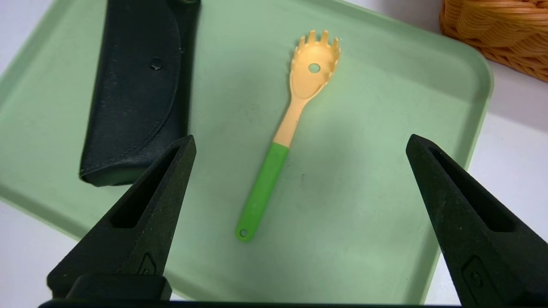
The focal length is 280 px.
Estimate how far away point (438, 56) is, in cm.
23.1
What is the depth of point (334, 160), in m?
0.22
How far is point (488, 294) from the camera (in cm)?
6.8
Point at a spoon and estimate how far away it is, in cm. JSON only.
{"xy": [287, 128], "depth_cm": 21.3}
